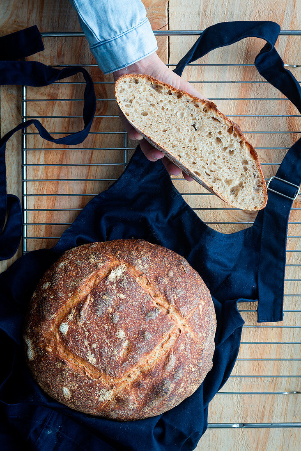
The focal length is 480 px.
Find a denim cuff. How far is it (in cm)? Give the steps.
Position in the image: (125, 48)
Edge pixels: (96, 62), (154, 35)
Size in pixels = √((154 - 96)² + (62 - 35)²) = 64 px
Actual size ≈ 7.7 cm
Distance = focal length × actual size / size in pixels = 480 × 7.7 / 64 = 57.8 cm
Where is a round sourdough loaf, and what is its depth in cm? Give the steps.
Position in the image: (120, 330)
Edge pixels: (24, 337), (215, 323)
Size in pixels = √((215 - 24)² + (337 - 323)²) = 192 px
Actual size ≈ 21.9 cm
Distance = focal length × actual size / size in pixels = 480 × 21.9 / 192 = 54.8 cm
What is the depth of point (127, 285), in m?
0.55
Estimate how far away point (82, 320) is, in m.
0.54
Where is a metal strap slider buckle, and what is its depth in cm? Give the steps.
Position in the image: (288, 183)
Edge pixels: (268, 181), (299, 194)
Size in pixels = √((299 - 268)² + (194 - 181)²) = 34 px
Actual size ≈ 4.4 cm
Distance = focal length × actual size / size in pixels = 480 × 4.4 / 34 = 62.1 cm
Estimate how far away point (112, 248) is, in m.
0.58
